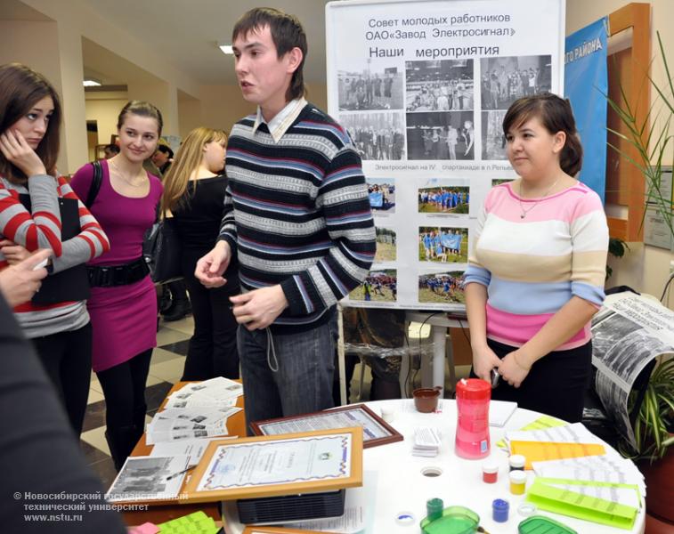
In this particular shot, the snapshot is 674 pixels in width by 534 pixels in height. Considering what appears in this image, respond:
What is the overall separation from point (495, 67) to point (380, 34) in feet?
1.52

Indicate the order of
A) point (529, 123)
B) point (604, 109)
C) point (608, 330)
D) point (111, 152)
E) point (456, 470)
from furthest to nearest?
1. point (111, 152)
2. point (604, 109)
3. point (608, 330)
4. point (529, 123)
5. point (456, 470)

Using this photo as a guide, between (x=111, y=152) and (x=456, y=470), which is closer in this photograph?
(x=456, y=470)

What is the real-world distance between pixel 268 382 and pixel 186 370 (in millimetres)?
1694

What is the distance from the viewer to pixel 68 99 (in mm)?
5113

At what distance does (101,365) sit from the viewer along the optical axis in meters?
1.97

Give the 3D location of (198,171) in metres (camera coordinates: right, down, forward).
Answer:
(-0.70, -0.49, 2.82)

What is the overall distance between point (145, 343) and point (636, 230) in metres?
2.09

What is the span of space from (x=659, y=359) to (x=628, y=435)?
1.56ft

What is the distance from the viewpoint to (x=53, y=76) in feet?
16.2

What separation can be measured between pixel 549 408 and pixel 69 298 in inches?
58.3

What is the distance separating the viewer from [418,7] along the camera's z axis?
215 centimetres

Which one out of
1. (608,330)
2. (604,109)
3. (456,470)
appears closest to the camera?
(456,470)

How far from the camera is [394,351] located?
2.45 meters

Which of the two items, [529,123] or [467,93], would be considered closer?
[529,123]

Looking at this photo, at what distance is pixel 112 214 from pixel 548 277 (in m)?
1.50

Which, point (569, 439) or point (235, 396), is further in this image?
point (235, 396)

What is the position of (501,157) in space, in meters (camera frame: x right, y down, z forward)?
(0.64, -0.42, 2.16)

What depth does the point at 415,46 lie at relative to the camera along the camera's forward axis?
217 cm

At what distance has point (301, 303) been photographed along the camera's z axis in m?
1.22

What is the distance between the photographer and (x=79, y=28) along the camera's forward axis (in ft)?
17.9

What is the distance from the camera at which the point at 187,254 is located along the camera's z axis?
2857mm

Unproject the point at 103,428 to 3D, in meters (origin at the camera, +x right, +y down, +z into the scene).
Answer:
(-1.22, 0.85, 2.91)
